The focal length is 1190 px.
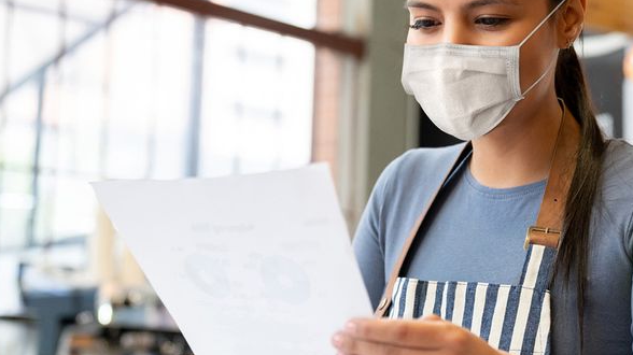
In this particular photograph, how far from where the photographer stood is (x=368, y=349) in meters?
0.89

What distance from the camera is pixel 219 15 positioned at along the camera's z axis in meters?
6.40

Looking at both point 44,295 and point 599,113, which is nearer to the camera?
point 599,113

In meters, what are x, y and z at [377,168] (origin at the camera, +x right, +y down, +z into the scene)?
(0.33, -0.05, 6.39)

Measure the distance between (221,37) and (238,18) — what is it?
0.46 ft

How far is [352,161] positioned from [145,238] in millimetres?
5400

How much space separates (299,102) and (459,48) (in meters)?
5.37

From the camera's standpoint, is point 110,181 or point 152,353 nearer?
point 110,181

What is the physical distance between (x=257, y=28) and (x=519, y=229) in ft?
17.3

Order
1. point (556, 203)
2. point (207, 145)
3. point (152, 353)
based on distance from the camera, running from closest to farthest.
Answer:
point (556, 203), point (152, 353), point (207, 145)

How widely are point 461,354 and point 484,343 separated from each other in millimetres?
32

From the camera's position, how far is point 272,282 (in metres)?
0.93

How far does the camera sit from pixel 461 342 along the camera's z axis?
0.90 metres

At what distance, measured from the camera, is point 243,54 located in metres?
6.53

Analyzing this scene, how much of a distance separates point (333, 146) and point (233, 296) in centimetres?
556

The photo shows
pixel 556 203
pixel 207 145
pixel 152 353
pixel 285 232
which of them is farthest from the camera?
pixel 207 145

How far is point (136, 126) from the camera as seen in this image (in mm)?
6367

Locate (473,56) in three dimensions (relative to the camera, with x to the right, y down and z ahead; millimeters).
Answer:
(179, -139, 1358)

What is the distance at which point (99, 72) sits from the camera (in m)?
6.31

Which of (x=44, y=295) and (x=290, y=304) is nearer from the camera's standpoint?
(x=290, y=304)

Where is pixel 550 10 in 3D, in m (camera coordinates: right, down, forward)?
(0.28, -0.20, 1.39)

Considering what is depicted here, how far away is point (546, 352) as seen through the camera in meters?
1.25

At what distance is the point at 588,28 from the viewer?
433 cm
